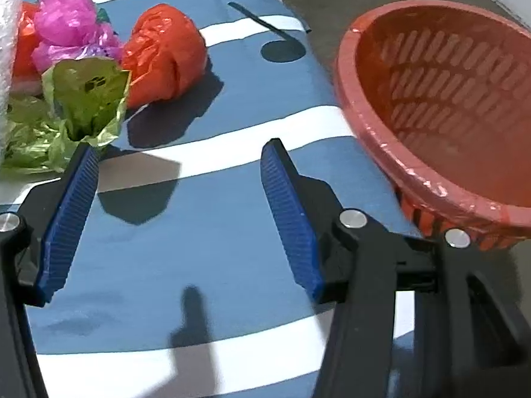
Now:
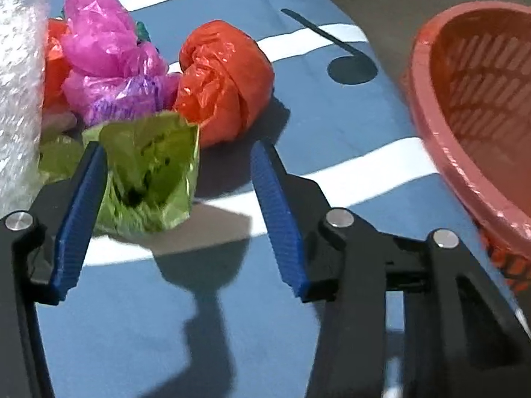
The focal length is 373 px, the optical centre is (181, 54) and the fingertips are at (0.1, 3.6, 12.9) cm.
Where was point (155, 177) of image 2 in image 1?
[98, 119]
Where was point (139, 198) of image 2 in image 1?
[84, 134]
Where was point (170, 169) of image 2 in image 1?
[108, 109]
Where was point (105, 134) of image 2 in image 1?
[56, 72]
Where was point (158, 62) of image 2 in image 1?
[112, 38]
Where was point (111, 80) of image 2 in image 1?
[71, 48]
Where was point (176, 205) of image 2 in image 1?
[108, 130]
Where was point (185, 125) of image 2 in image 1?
[120, 71]
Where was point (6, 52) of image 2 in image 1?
out of view
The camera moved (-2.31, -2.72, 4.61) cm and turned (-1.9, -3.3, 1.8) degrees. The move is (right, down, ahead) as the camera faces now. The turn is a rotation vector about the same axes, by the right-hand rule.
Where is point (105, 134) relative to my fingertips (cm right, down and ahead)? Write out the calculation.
Match in image 1: (56, 72)
Lens distortion: small
With the camera's turn undone = (56, 72) rotated by (1.9, 3.3, -1.8) degrees = (80, 63)
Shift in y = 63 - 134 = -71 px
Pixels from centre = 63 - 54 = 9 px
Depth = (focal length * move down - pixels from centre * move ahead) / shift = (373 * (-2.72) - 9 * 4.61) / (-71) = (-1014.56 - 41.49) / (-71) = -1056.05 / (-71) = 14.9 cm
Right of the camera: about -3.1 cm
Down from the camera: about 3.3 cm
From the fingertips = (right, down, depth) - fingertips = (-3.1, 3.3, 14.9) - (0.1, 3.6, 12.9) = (-3.2, -0.3, 2.0) cm
Between the fingers? no
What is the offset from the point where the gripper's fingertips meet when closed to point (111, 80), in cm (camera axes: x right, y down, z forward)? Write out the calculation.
Match in image 1: (71, 48)
Lens distortion: small
With the camera's turn undone = (71, 48) rotated by (1.9, 3.3, -1.8) degrees = (94, 39)
Shift in y = 39 - 80 = -41 px
Pixels from centre = 39 - 54 = -15 px
Depth = (focal length * move down - pixels from centre * move ahead) / shift = (373 * (-2.72) - (-15) * 4.61) / (-41) = (-1014.56 - (-69.15)) / (-41) = -945.41 / (-41) = 23.1 cm
Right of the camera = (x - centre x) * depth / focal length = (111 - 181) * 23.1 / 373 = -4.3 cm
Down from the camera = (y - centre y) * depth / focal length = (80 - 54) * 23.1 / 373 = 1.6 cm
From the fingertips = (right, down, depth) - fingertips = (-4.3, 1.6, 23.1) - (0.1, 3.6, 12.9) = (-4.4, -2.0, 10.2) cm
Between the fingers? no
